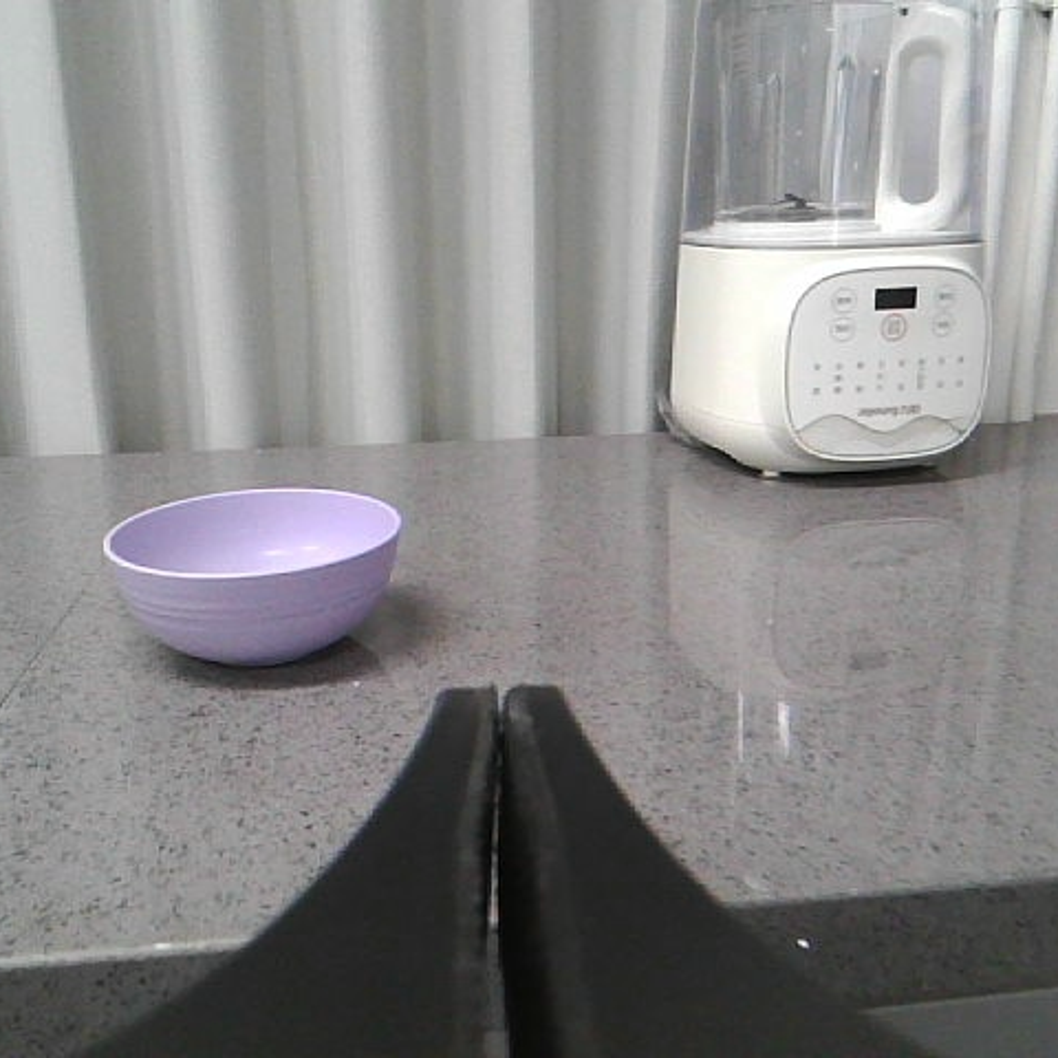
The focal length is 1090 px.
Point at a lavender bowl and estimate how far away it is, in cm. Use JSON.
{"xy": [252, 583], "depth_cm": 44.3}
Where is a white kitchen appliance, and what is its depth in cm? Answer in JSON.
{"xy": [829, 347], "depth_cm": 73.2}
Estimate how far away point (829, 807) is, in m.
0.378
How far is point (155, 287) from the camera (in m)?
0.903
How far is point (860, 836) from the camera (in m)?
0.362
